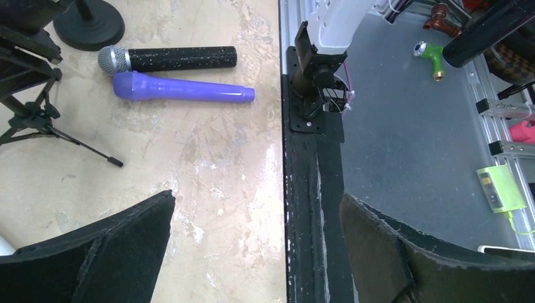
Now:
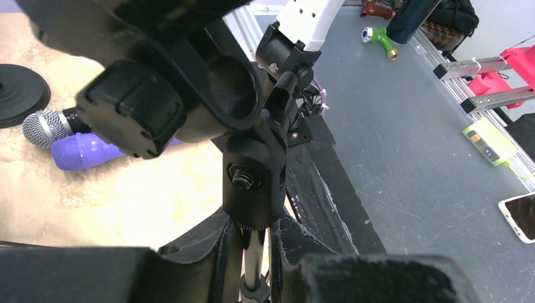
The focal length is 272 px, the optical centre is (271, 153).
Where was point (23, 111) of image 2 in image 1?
[102, 41]
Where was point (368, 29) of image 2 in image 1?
[422, 44]
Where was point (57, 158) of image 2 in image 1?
[115, 86]
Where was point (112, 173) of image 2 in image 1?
[151, 109]
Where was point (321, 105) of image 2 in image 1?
[345, 104]
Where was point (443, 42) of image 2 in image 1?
[514, 75]
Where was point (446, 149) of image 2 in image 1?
[451, 182]
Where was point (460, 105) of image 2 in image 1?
[489, 145]
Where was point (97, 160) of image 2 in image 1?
[143, 96]
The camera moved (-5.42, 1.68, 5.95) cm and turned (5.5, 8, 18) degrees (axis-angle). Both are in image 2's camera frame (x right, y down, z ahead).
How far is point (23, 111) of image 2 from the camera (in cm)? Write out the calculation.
Match in image 1: (102, 41)
Lens distortion: small
Without the rotation = (102, 41) rotated by (-5.5, -8, -18) degrees = (24, 127)
Shift in y = 127 - 111 = 16 px
Pixels from centre = 127 - 153 = -26 px
Depth = (focal length * move down - pixels from centre * move ahead) / shift = (272 * 1.68 - (-26) * 5.95) / 16 = (456.96 - (-154.7)) / 16 = 611.66 / 16 = 38.2 cm
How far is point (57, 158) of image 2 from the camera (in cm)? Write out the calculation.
Match in image 1: (115, 86)
Lens distortion: small
Without the rotation = (115, 86) rotated by (-5.5, -8, -18) degrees = (52, 169)
Shift in y = 169 - 158 = 11 px
Pixels from centre = 169 - 153 = 16 px
Depth = (focal length * move down - pixels from centre * move ahead) / shift = (272 * 1.68 - 16 * 5.95) / 11 = (456.96 - 95.2) / 11 = 361.76 / 11 = 32.9 cm
